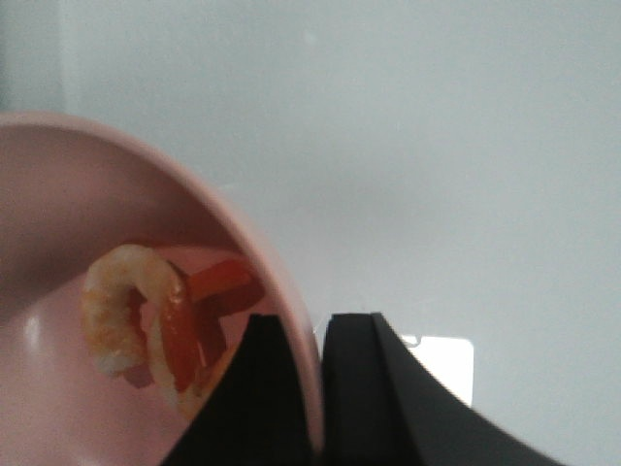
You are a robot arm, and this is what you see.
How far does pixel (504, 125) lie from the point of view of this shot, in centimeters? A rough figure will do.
Around 24 centimeters
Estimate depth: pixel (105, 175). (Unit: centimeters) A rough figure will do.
Around 14 centimeters
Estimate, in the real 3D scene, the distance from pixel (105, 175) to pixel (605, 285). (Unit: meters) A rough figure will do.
Around 0.23 meters
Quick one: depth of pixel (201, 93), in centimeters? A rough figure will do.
Around 24 centimeters
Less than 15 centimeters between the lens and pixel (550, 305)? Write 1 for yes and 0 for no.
0
